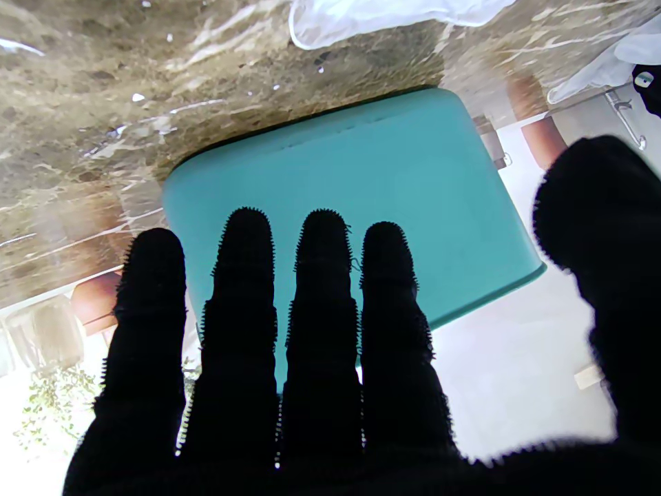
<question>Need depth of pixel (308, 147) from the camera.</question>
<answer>~23 centimeters</answer>
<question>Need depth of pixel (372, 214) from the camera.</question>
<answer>~23 centimeters</answer>
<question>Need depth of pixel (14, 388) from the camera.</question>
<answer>~49 centimeters</answer>
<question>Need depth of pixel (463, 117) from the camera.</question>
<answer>~27 centimeters</answer>
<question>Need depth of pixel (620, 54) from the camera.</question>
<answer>~37 centimeters</answer>
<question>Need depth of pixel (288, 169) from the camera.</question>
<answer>~22 centimeters</answer>
